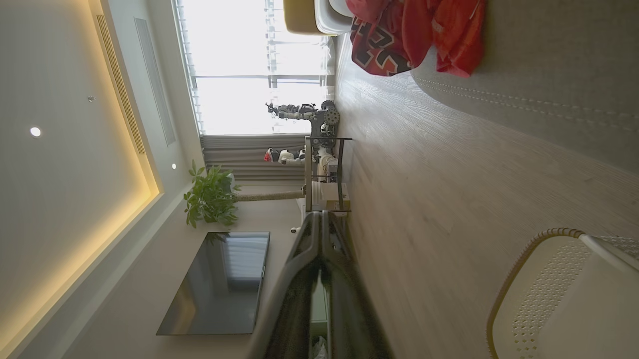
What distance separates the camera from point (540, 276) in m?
0.38

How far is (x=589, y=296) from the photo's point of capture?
0.37 meters

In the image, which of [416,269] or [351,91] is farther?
[351,91]

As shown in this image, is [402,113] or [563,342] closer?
[563,342]

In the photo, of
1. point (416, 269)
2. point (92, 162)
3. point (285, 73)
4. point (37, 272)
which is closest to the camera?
point (416, 269)

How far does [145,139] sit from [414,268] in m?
3.71

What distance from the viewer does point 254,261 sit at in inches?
106.22

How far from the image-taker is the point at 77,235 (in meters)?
2.50

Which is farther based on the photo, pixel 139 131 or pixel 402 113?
pixel 139 131

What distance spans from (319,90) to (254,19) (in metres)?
1.36

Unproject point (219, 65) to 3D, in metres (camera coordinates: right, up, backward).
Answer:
(-1.527, 1.778, -3.857)

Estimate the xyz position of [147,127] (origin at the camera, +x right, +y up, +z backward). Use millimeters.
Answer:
(-2424, 737, -3515)

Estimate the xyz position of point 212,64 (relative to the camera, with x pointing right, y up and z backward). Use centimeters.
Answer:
(-163.5, 179.4, -385.4)

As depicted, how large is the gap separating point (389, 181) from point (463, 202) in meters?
0.69

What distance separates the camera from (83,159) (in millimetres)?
2604

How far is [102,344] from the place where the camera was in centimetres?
215.2

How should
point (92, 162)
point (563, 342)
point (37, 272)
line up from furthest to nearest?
point (92, 162)
point (37, 272)
point (563, 342)

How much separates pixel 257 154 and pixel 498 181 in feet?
12.68

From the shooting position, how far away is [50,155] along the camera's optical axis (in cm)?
226.1

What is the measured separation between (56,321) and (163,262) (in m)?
1.04

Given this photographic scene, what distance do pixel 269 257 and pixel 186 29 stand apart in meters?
3.50

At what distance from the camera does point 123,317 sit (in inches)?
92.83

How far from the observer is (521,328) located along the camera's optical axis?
426 millimetres
